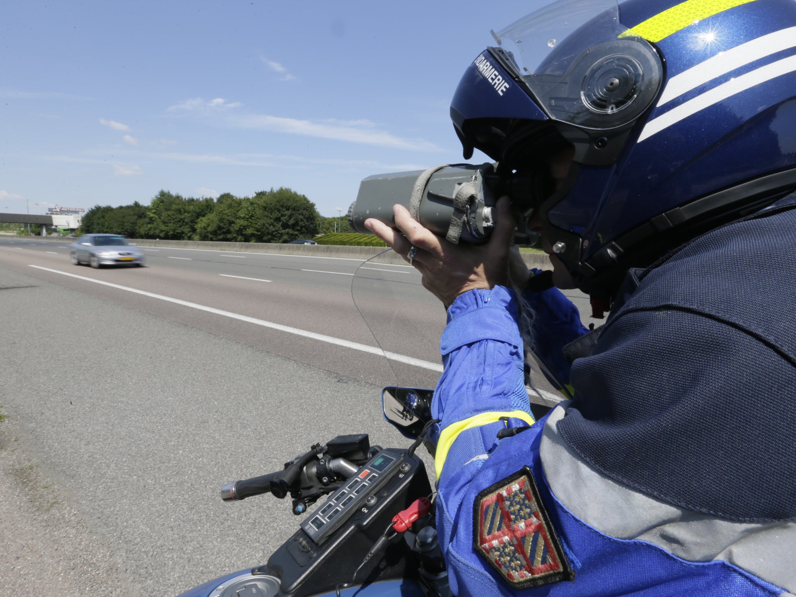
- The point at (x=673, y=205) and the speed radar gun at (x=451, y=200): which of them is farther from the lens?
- The speed radar gun at (x=451, y=200).
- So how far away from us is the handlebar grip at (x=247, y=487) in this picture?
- 98.6 cm.
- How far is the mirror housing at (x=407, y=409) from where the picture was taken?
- 106.4 cm.
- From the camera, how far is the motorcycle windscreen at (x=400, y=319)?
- 120.3 cm.
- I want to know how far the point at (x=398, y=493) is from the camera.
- 88.5 cm.
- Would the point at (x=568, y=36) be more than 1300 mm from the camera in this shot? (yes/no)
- No.
